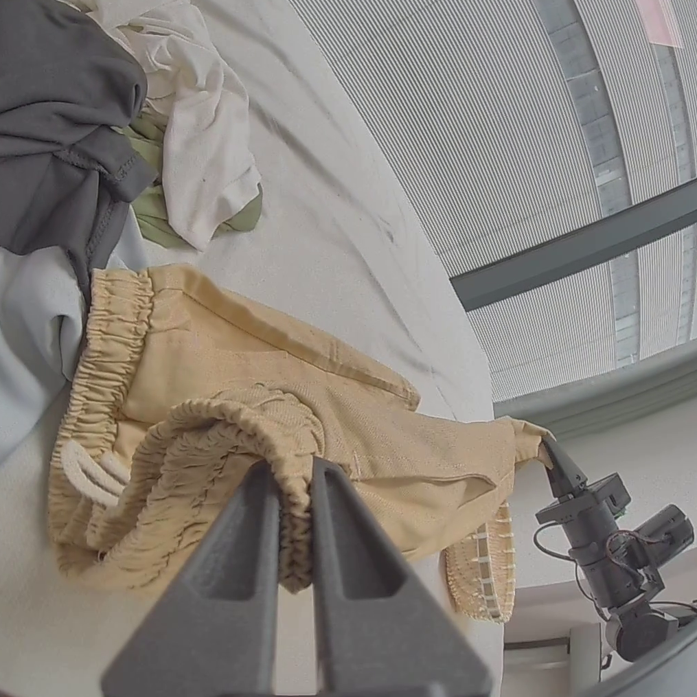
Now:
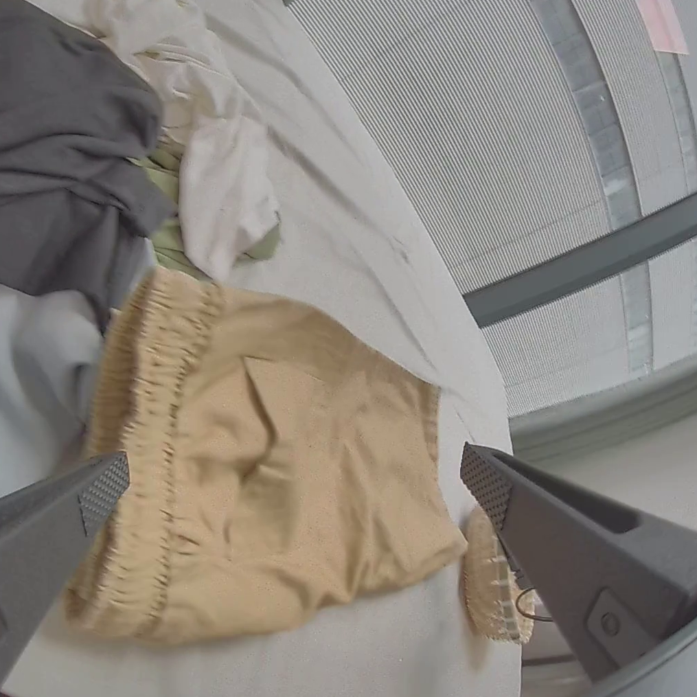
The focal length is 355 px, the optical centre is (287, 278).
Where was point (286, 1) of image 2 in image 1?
out of view
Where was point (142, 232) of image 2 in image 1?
[124, 197]
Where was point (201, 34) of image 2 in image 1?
[186, 10]
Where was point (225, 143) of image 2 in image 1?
[207, 115]
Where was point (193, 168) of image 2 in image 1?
[175, 138]
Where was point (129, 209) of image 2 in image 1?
[111, 173]
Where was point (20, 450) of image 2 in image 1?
[5, 399]
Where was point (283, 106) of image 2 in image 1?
[271, 83]
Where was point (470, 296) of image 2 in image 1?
[457, 279]
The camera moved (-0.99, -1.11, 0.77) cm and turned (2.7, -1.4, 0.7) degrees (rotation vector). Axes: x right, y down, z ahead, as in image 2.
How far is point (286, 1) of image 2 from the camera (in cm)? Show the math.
Match in image 1: out of view, so can't triangulate
Depth by eye ≈ 89.3 cm
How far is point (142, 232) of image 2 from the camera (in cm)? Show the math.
Match in image 1: (124, 197)
Lens distortion: too large to triangulate
Depth by eye ≈ 18.4 cm
